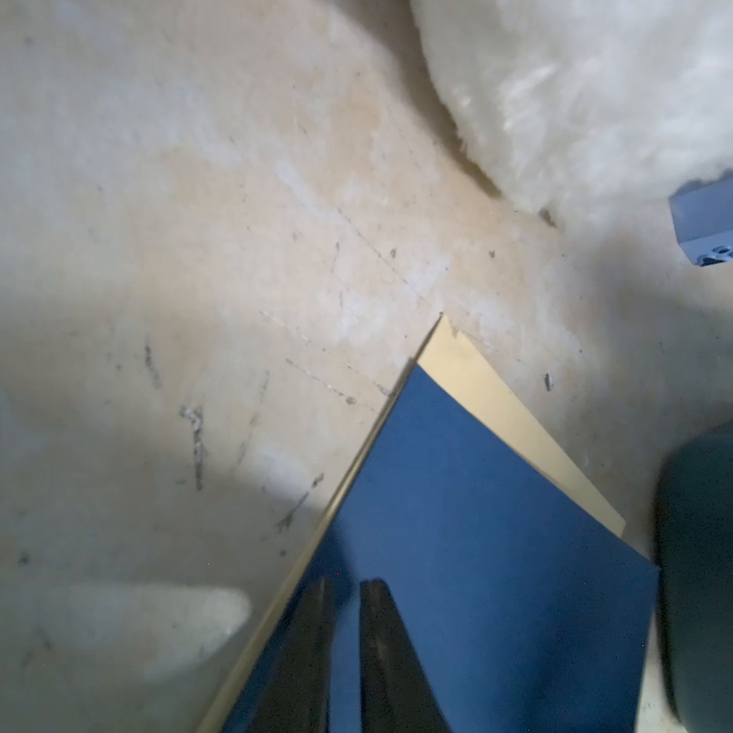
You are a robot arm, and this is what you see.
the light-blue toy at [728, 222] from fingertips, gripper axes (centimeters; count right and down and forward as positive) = [20.1, -5.4, 16.5]
